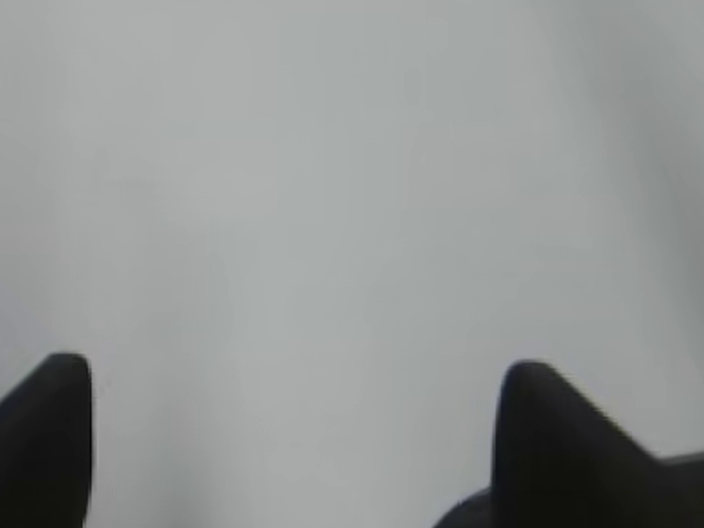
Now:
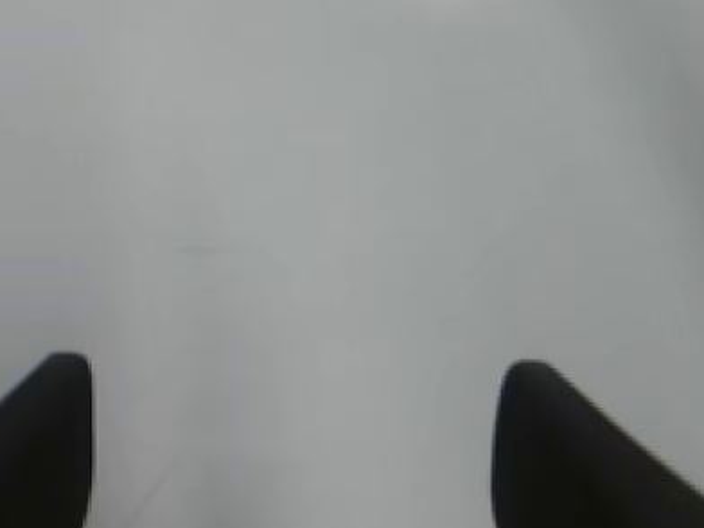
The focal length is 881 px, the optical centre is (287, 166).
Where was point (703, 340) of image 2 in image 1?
[616, 275]
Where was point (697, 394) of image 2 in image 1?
[609, 325]
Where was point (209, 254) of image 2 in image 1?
[141, 189]
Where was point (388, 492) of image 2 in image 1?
[315, 420]
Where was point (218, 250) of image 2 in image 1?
[150, 186]
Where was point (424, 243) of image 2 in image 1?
[356, 181]
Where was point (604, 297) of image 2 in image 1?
[526, 234]
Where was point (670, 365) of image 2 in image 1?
[585, 298]
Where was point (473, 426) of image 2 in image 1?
[397, 357]
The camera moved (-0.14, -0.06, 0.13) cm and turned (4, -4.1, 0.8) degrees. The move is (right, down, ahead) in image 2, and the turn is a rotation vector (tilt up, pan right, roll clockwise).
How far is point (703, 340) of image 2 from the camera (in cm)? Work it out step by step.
In image 1: (616, 275)
Lens distortion: small
Without the rotation = (616, 275) rotated by (-4, 4.1, -0.8) degrees = (696, 337)
Disparity in x = 696 - 703 = -7 px, too small to triangulate
Depth by eye: about 39.8 cm
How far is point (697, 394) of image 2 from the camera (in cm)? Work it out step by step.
In image 1: (609, 325)
Lens distortion: small
Without the rotation = (609, 325) rotated by (-4, 4.1, -0.8) degrees = (691, 390)
Disparity in x = 691 - 697 = -6 px, too small to triangulate
Depth by eye: about 38.1 cm
